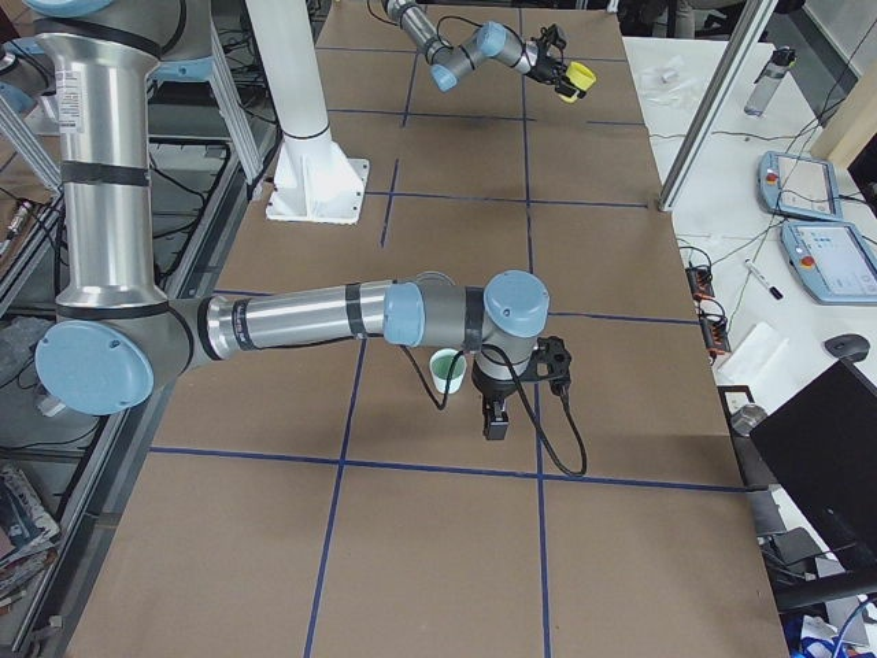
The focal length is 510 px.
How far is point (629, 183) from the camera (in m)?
1.510
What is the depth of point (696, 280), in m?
1.382
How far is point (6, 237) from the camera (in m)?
1.395
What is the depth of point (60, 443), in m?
1.787
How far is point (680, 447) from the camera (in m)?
1.039
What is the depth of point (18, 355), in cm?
196.4
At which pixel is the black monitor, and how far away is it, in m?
(820, 442), 0.826 m
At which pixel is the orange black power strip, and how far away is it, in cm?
(710, 317), 129.5 cm
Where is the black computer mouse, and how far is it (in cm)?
(855, 347), 127.6 cm
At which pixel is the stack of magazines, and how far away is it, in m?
(29, 532), 1.520 m
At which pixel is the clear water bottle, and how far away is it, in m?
(784, 56), 1.740 m
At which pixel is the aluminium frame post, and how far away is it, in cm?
(752, 21), 101.5 cm
